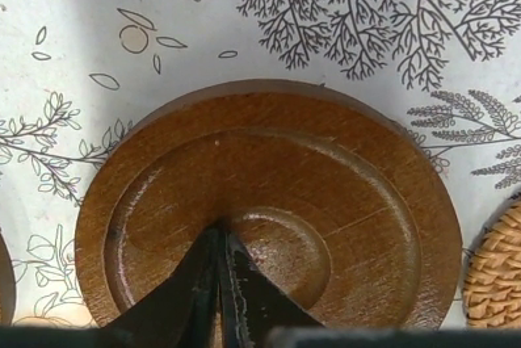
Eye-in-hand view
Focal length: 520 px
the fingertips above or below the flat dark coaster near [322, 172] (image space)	Below.
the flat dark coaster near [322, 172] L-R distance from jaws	27 mm to the right.
